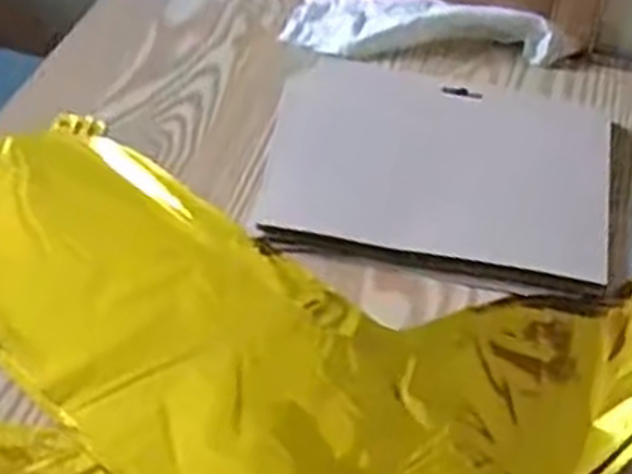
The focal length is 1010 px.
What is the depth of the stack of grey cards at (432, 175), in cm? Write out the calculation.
Edges: (267, 143), (609, 208)
Actual span ≈ 20.9 cm
Span in pixels = sqrt((609 - 267)^2 + (208 - 143)^2) = 348 px
Depth = focal length * actual span / span in pixels = 1010 * 20.9 / 348 = 60.7 cm
